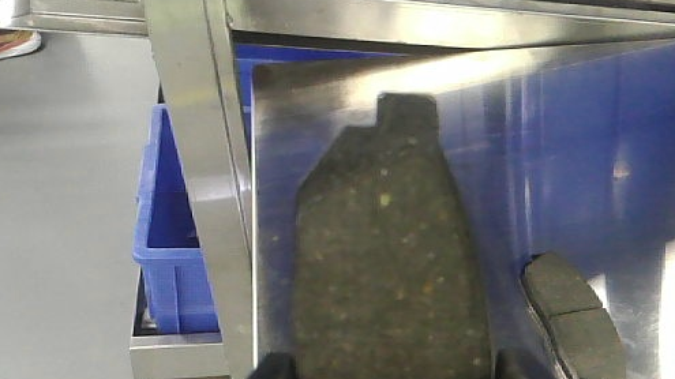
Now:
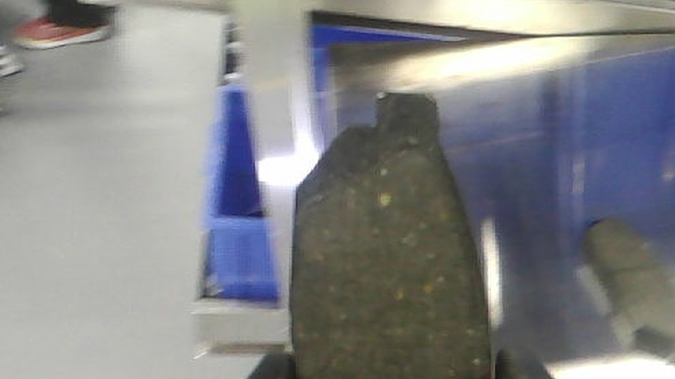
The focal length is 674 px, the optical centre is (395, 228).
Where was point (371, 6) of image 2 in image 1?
[299, 23]
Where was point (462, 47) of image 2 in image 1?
[398, 63]
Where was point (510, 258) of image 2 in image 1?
hidden
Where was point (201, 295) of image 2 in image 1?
[135, 331]
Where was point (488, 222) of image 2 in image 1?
hidden
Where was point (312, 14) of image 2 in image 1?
[235, 34]
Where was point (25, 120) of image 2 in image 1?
out of view
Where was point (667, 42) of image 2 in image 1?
[610, 52]
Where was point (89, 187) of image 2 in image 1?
[25, 213]
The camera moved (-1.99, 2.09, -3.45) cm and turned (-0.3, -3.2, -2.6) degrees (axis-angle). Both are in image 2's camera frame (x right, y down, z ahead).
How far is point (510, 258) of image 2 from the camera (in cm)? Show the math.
Match in image 1: hidden, so can't triangulate
Estimated depth ≈ 43.1 cm
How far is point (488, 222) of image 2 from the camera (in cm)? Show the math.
Match in image 1: hidden, so can't triangulate
Estimated depth ≈ 45.4 cm
